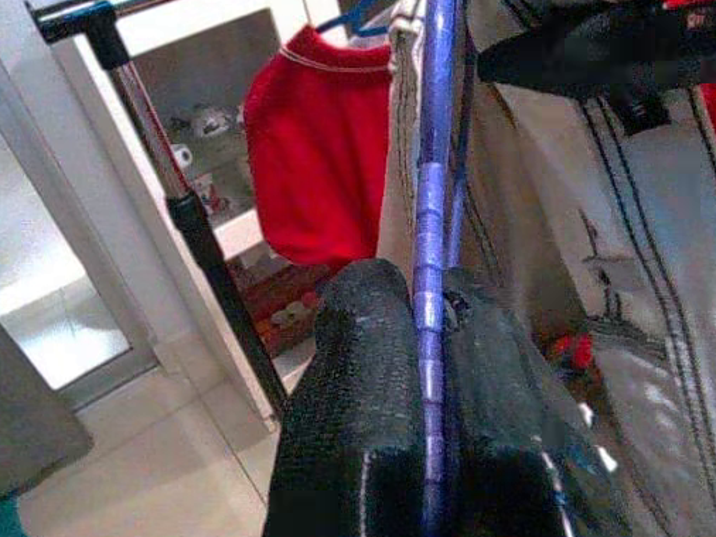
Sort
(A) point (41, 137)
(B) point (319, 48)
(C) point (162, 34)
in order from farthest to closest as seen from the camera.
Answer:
1. (A) point (41, 137)
2. (C) point (162, 34)
3. (B) point (319, 48)

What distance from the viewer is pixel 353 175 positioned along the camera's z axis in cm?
60.7

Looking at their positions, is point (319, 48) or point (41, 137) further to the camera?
point (41, 137)

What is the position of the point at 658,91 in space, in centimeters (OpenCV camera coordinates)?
(8.4, -4.9, 15.6)

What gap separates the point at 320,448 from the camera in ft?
0.197

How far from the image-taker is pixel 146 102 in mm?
440

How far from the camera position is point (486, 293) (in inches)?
3.17

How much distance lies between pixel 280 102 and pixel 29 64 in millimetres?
705

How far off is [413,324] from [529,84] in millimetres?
117

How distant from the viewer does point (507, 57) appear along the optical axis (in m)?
0.163

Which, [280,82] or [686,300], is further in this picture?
[280,82]

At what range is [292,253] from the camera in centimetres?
66.2

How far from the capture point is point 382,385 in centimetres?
6.4

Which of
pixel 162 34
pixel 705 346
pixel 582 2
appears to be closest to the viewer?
pixel 582 2

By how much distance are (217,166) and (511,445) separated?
0.986 meters

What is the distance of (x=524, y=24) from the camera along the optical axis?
163 millimetres

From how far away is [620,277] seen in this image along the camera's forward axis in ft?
0.689

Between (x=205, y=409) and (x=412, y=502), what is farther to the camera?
(x=205, y=409)

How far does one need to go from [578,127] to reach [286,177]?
1.564 feet

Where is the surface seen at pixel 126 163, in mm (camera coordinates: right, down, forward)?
(-358, -163, 884)

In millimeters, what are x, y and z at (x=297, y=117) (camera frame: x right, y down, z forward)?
(-63, -157, 594)

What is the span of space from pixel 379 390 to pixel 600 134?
14.8cm

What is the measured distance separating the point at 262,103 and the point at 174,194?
168mm
